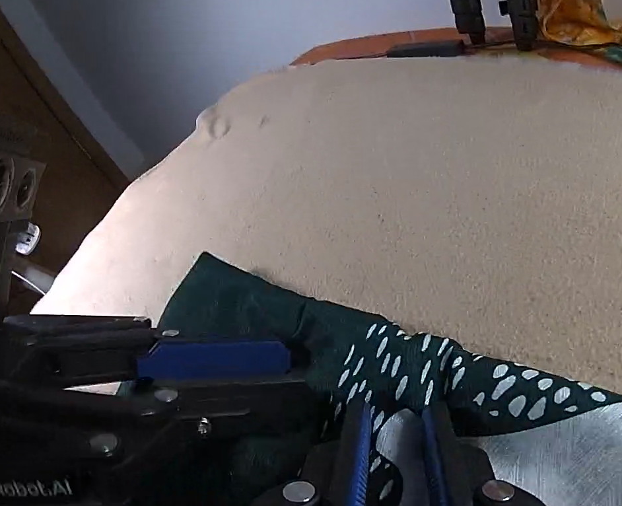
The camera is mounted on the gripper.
Query: For this photo, is the point at (x=487, y=418) or the point at (x=386, y=195) closer to the camera?
a. the point at (x=487, y=418)
b. the point at (x=386, y=195)
Result: a
Query: For this photo, is the point at (x=494, y=305) or the point at (x=338, y=17) closer to the camera?
a. the point at (x=494, y=305)
b. the point at (x=338, y=17)
Result: a
Query: For this photo, is the point at (x=524, y=1) or the point at (x=499, y=407) closer to the camera?
a. the point at (x=524, y=1)
b. the point at (x=499, y=407)
Result: b
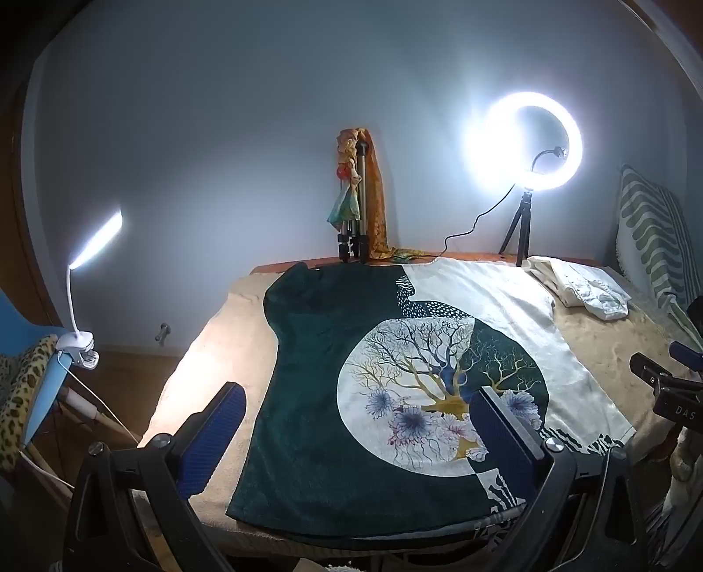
Query: For this photo, is the point at (x=201, y=365) or the point at (x=541, y=478) closer to the camera?
a. the point at (x=201, y=365)
b. the point at (x=541, y=478)
Result: b
Query: For this photo, is the point at (x=361, y=373) or the point at (x=163, y=316) closer to the camera?
a. the point at (x=163, y=316)
b. the point at (x=361, y=373)
Result: b
Query: For this photo, is the point at (x=129, y=271) or the point at (x=182, y=341) closer to the camera?
a. the point at (x=182, y=341)
b. the point at (x=129, y=271)
Result: b
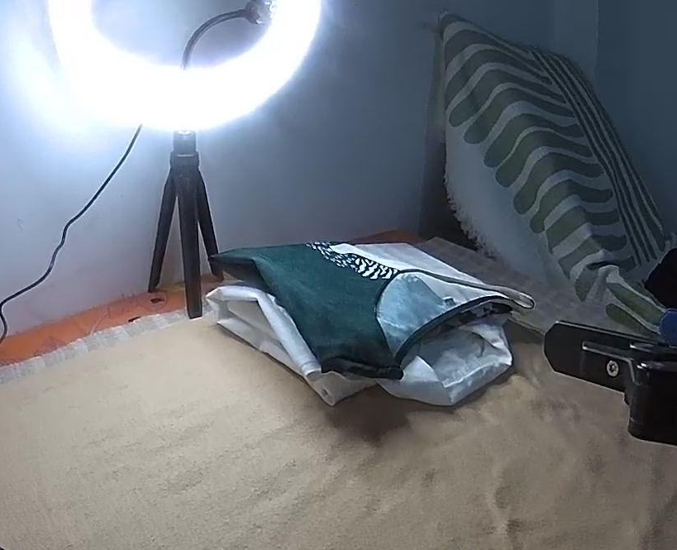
Query: For this photo, is the point at (x=440, y=0) or the point at (x=465, y=333) closer to the camera?
a. the point at (x=440, y=0)
b. the point at (x=465, y=333)
Result: b
Query: For this photo, is the point at (x=123, y=531) or the point at (x=349, y=454) closer to the camera?
a. the point at (x=349, y=454)
b. the point at (x=123, y=531)
Result: b
Query: For this photo, is the point at (x=264, y=338) or the point at (x=475, y=184) closer to the camera?
a. the point at (x=475, y=184)
b. the point at (x=264, y=338)
Result: b
